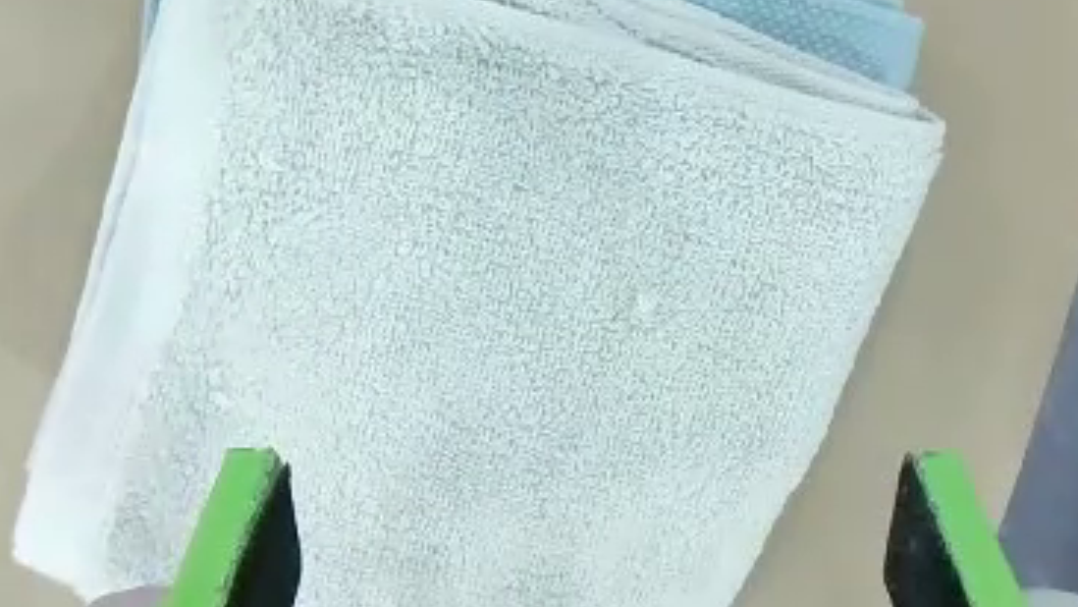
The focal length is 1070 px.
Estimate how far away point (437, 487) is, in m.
0.242
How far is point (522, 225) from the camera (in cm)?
23.0
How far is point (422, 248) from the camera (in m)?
0.231
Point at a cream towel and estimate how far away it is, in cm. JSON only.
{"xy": [511, 319], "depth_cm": 23.5}
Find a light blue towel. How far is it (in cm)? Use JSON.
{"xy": [790, 1], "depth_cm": 22.9}
